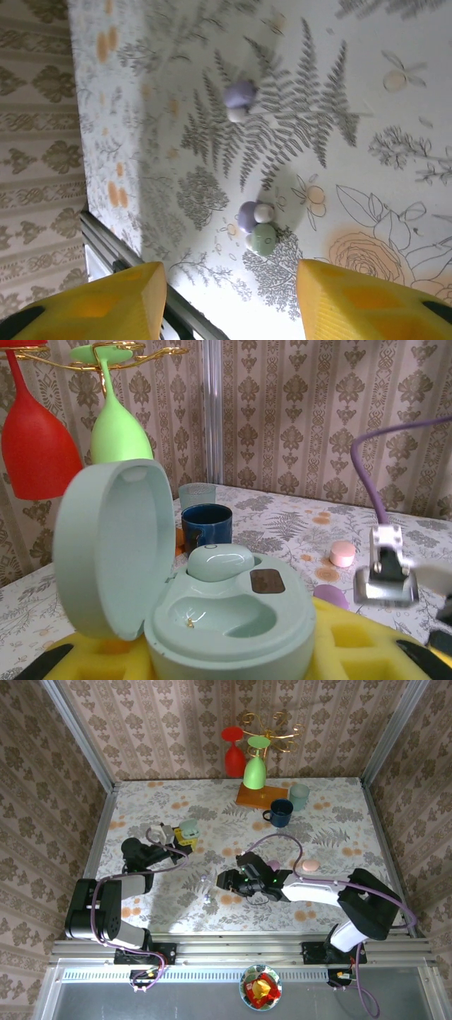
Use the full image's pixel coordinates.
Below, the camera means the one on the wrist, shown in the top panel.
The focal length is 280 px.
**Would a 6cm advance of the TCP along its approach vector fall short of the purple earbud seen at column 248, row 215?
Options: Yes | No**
Yes

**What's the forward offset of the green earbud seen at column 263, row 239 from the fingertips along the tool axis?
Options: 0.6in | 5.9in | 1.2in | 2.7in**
2.7in

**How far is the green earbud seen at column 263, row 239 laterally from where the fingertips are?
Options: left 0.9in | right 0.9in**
right 0.9in

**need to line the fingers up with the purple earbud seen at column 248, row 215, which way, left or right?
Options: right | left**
right

